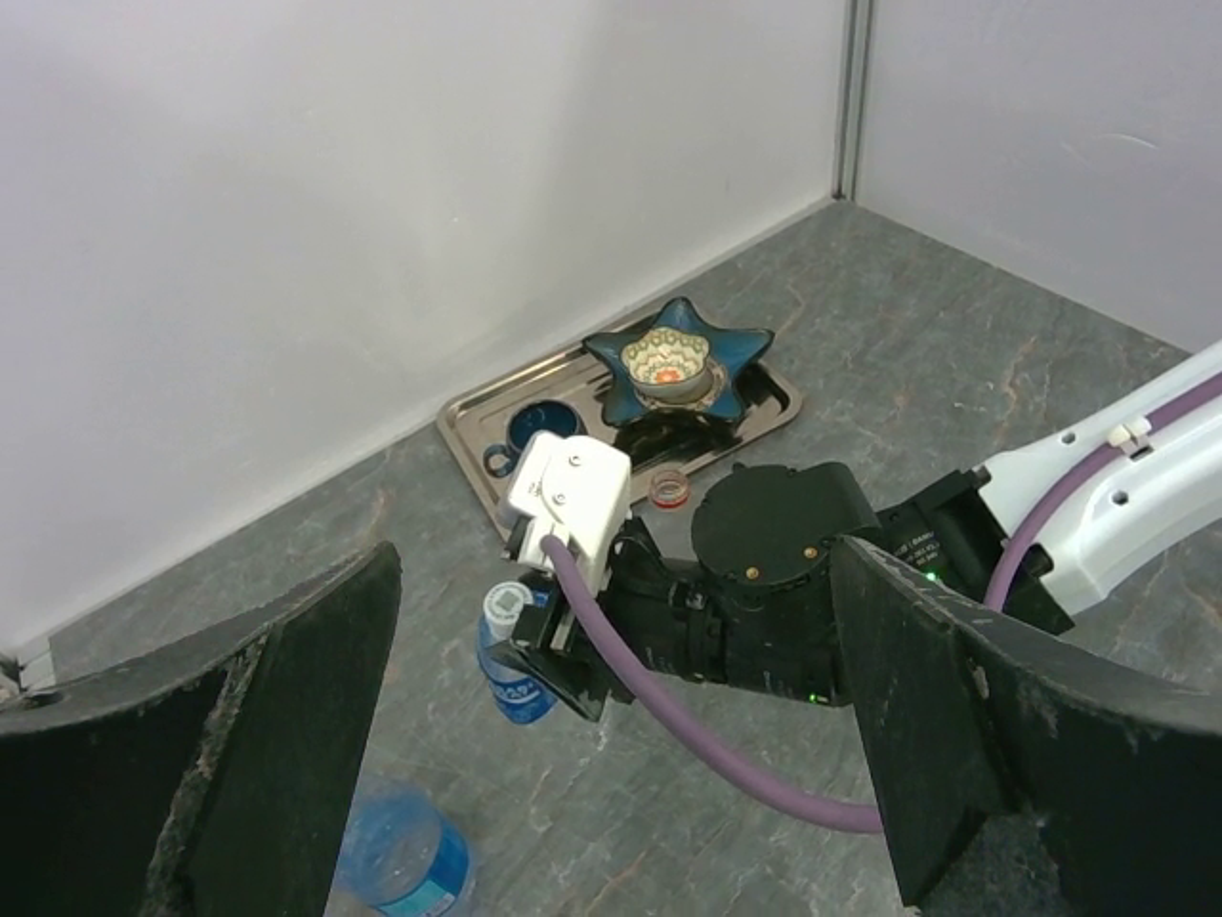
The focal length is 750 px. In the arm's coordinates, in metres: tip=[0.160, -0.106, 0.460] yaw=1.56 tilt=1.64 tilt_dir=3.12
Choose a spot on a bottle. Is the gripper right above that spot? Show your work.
Bottle: pixel (520, 696)
Going straight down, the gripper lands: below the image
Error right in the image ≈ -0.103 m
Error up in the image ≈ 0.123 m
Image right, in the arm's axes = (cos(yaw), sin(yaw)) = (cos(1.56), sin(1.56)) = (0.011, 1.000)
Image up, in the arm's axes = (-sin(yaw), cos(yaw)) = (-1.000, 0.011)
Move = error right * image right + error up * image up = -0.103 * (0.011, 1.000) + 0.123 * (-1.000, 0.011) = (-0.124, -0.102) m
New position = tip + move = (0.160, -0.106) + (-0.124, -0.102) = (0.036, -0.208) m
Length of the move = sqrt((-0.124)^2 + (-0.102)^2) = 0.161 m
Lined up (within 0.02 m)? 0.161 >= 0.02, so no
